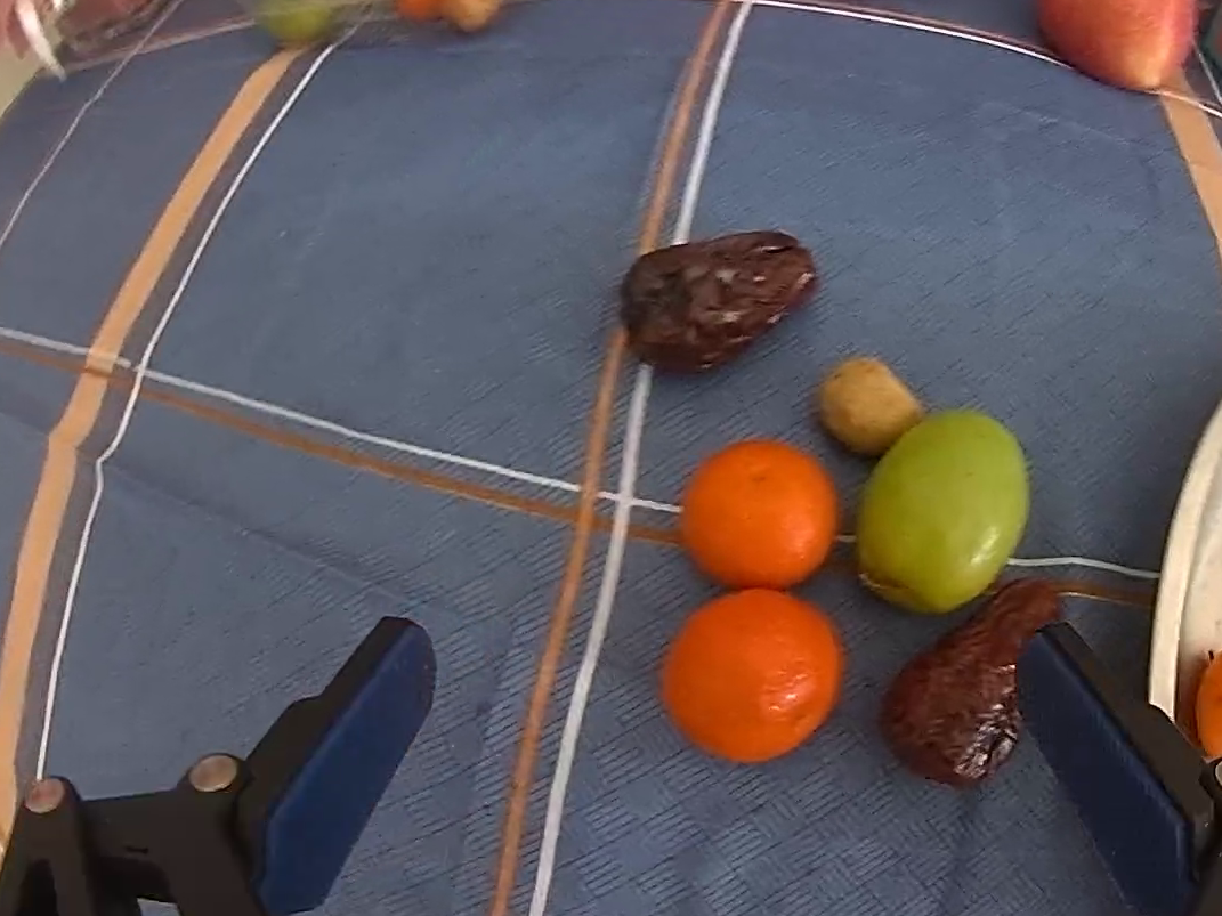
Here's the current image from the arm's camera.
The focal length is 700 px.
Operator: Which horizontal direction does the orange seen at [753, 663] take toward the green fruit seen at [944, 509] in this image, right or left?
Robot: right
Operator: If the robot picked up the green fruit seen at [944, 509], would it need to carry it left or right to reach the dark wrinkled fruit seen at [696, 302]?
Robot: left
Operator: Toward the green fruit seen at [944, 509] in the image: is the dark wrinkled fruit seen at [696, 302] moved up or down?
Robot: down
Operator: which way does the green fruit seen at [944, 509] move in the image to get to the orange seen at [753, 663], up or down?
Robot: down
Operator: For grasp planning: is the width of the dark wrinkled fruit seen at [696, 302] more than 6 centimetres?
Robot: no
